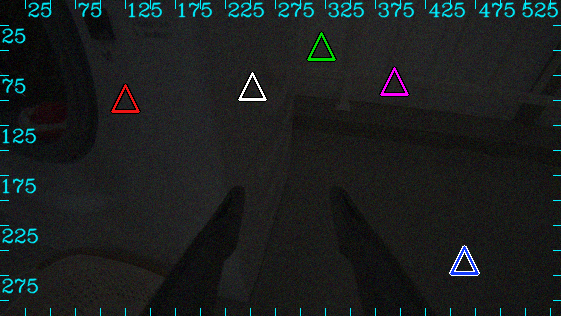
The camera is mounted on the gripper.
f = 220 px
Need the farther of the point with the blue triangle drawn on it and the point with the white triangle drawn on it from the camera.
the point with the blue triangle drawn on it
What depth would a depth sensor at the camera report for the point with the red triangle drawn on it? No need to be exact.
197 millimeters
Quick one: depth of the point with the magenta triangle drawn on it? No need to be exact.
855 millimeters
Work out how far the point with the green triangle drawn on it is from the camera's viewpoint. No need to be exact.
866 millimeters
